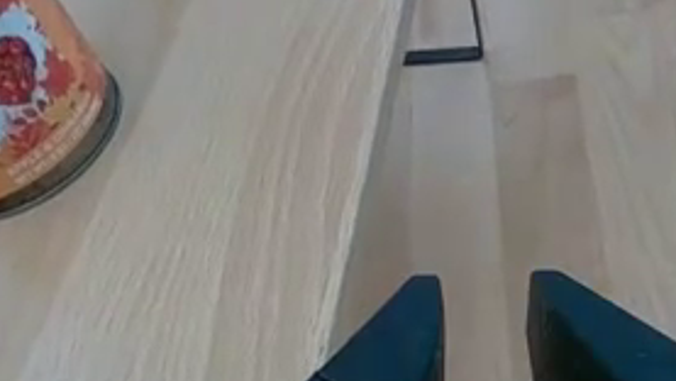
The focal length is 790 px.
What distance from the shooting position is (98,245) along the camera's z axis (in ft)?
0.823

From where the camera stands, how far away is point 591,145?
0.408 metres

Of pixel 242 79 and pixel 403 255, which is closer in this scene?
pixel 242 79

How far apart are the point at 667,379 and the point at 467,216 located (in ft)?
1.096

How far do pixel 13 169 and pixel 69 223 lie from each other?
24 millimetres

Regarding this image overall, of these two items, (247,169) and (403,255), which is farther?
(403,255)

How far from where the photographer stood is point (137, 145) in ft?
0.909

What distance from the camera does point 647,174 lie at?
1.267 feet

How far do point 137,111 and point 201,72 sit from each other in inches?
1.04

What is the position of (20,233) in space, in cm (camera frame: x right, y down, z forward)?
(-10.2, 1.3, 26.4)

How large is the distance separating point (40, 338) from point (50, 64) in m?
0.084

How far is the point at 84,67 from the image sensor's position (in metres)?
0.269

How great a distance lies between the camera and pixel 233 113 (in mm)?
274

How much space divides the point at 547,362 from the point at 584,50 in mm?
392

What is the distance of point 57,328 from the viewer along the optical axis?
0.770 ft

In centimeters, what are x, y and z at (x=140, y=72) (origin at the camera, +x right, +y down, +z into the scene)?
(-7.4, -4.5, 30.3)

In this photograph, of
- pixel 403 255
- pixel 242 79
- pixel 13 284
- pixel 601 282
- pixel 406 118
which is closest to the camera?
pixel 13 284

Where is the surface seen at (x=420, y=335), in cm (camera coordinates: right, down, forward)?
(0.9, 1.5, 8.4)

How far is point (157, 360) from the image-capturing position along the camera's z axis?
0.218 metres

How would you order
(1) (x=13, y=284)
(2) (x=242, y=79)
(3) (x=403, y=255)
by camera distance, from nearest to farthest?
(1) (x=13, y=284) < (2) (x=242, y=79) < (3) (x=403, y=255)

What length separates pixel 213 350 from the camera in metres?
0.215

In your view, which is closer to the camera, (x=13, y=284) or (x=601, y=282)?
(x=13, y=284)

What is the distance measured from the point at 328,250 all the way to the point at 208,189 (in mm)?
51
